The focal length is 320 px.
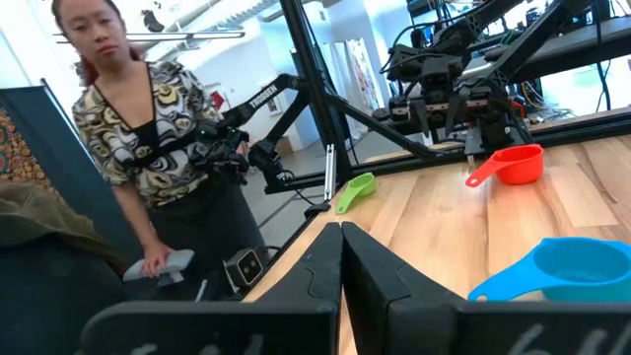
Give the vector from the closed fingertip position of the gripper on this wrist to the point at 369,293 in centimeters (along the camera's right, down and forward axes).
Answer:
(0.2, 0.7, -3.8)

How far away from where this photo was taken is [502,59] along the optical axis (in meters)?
0.62

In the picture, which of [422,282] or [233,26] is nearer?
[422,282]

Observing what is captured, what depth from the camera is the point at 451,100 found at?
589mm

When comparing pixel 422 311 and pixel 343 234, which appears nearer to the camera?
pixel 422 311

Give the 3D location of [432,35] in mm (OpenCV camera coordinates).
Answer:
(257, -304, 670)

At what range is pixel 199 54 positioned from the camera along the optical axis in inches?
191.63

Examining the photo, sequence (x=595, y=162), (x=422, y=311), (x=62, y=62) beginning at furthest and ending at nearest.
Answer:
(x=62, y=62) → (x=595, y=162) → (x=422, y=311)

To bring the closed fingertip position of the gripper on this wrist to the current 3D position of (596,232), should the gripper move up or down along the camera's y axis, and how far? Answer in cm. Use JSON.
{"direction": "down", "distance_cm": 4.3}

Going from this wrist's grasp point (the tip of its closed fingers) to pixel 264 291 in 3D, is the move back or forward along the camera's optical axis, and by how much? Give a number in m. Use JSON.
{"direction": "forward", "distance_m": 0.370}

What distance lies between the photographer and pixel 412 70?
2.076 feet

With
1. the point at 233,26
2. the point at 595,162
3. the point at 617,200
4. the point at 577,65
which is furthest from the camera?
the point at 233,26

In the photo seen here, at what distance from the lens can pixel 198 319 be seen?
0.111 ft

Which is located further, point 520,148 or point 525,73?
point 525,73

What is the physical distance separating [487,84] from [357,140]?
1.174 feet

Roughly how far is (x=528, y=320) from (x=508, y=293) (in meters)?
0.31

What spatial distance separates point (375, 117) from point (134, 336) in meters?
0.74

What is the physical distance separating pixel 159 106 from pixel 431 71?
746mm

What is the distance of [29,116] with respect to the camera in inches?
51.74

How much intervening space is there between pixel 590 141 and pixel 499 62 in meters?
0.22

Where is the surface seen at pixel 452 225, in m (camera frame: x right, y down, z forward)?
(0.211, 0.071, 0.475)

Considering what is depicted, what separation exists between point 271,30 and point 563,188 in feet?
17.19

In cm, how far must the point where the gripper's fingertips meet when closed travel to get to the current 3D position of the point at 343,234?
1.5

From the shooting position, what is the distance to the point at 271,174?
1.00 metres

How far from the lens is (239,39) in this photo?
4.95 m

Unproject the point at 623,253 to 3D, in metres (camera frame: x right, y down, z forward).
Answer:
(0.267, 0.065, 0.270)

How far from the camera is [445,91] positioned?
590mm
